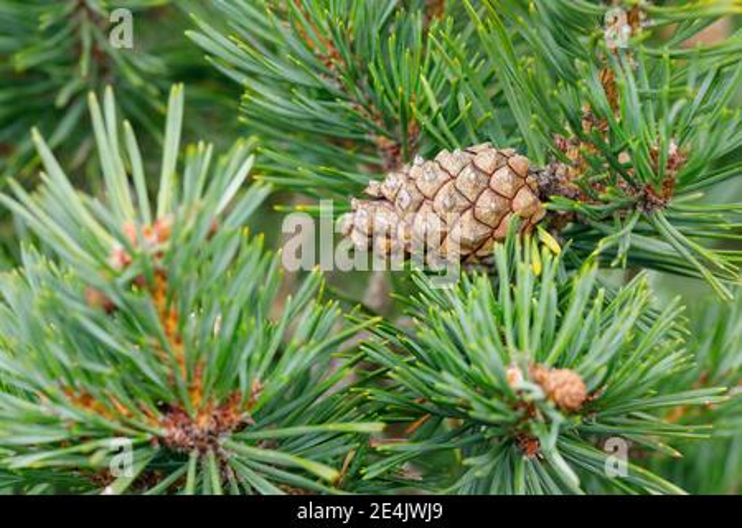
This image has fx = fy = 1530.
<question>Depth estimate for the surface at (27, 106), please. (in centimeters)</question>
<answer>47.0 centimeters</answer>
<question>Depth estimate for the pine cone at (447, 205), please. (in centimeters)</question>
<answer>36.7 centimeters</answer>
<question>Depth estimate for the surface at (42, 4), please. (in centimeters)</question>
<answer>46.0 centimeters</answer>
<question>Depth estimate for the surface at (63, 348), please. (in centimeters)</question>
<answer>32.5 centimeters</answer>
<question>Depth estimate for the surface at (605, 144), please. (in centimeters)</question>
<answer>35.5 centimeters</answer>
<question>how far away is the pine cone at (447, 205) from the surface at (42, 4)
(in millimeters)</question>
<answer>163 millimeters</answer>
